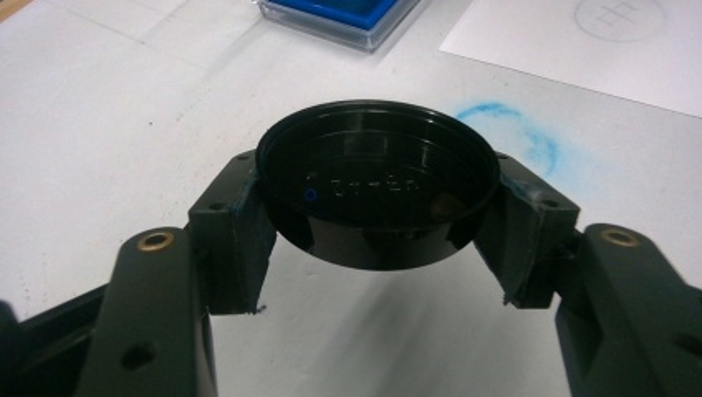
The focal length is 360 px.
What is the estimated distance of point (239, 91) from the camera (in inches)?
8.00

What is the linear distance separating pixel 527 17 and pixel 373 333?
0.598 feet

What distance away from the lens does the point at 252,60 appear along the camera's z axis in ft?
0.705

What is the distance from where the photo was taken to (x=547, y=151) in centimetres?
15.1

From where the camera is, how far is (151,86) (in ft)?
0.719

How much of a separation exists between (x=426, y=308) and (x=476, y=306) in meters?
0.017

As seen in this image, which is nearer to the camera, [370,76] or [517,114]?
[517,114]

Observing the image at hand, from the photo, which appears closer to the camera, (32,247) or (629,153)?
(629,153)

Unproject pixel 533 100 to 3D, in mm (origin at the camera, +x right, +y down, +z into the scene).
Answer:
(84, -46, 165)

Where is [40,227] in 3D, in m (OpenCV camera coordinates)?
(-0.155, 0.014, 0.178)

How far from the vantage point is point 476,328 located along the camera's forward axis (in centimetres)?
12.3

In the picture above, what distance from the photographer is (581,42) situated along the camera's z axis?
0.177 metres

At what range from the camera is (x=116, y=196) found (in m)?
0.180

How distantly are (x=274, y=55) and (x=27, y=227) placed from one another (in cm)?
15.8

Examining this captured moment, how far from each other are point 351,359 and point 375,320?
1.6 cm

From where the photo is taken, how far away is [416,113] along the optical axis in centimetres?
8.8

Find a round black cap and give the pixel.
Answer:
[376, 177]

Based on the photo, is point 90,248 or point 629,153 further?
point 90,248
